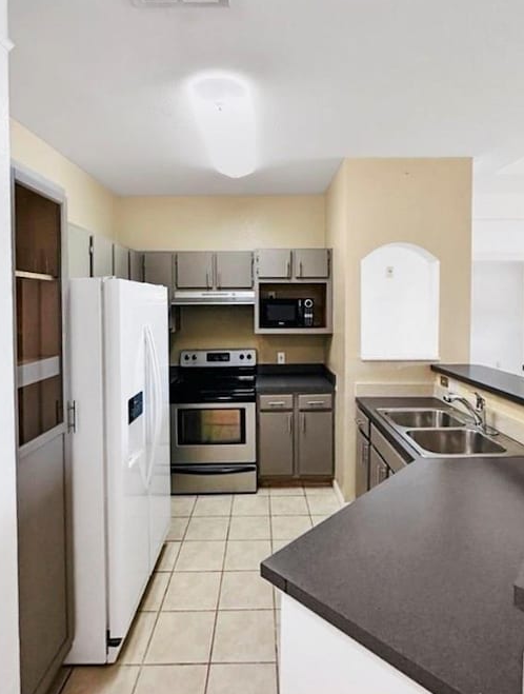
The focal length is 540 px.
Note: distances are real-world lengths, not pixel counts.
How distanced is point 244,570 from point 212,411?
158cm

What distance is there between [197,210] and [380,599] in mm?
4571

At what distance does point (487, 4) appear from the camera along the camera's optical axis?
6.63ft

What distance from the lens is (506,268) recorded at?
5699mm

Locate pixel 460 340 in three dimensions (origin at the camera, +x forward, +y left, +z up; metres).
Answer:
(3.95, -1.45, 0.04)

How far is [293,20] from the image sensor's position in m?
2.13

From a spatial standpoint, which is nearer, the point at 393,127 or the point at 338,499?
the point at 393,127

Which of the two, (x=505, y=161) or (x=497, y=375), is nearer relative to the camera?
(x=497, y=375)

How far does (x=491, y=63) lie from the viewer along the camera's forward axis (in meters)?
2.48

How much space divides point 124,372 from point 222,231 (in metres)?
3.08

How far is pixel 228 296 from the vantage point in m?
4.81

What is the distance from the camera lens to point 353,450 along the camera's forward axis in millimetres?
4004

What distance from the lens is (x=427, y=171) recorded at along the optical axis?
12.9 feet

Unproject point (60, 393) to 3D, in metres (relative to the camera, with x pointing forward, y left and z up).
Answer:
(2.18, 0.80, -0.19)

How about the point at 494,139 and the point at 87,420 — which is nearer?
the point at 87,420

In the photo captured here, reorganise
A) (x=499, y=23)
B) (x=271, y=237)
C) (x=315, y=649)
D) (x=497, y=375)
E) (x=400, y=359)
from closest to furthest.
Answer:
(x=315, y=649) < (x=499, y=23) < (x=497, y=375) < (x=400, y=359) < (x=271, y=237)

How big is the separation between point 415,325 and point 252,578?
3437 mm

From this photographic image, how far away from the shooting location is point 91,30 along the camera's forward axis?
7.28 ft

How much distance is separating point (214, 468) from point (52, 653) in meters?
2.49

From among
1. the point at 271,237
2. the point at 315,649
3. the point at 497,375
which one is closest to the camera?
the point at 315,649

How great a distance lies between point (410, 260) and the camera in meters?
5.62

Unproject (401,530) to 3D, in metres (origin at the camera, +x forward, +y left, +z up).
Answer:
(1.45, -0.38, -0.50)

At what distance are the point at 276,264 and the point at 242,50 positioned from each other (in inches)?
96.0
